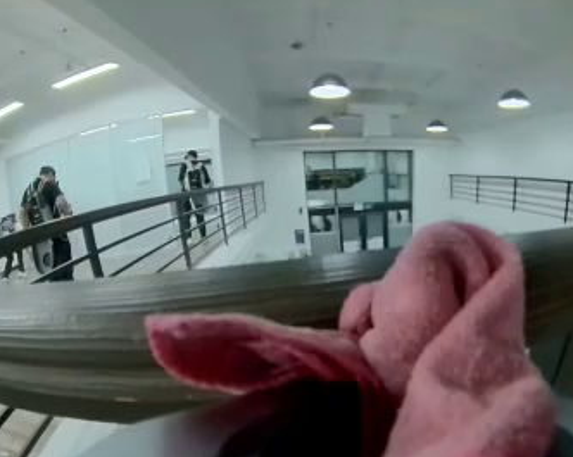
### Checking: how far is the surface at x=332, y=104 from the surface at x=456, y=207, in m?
4.823 metres

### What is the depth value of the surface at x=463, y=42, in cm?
329.8 centimetres

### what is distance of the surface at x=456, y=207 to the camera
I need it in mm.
6767 millimetres

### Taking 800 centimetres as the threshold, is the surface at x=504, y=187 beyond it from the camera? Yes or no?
No

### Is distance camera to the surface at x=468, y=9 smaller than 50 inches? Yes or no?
No

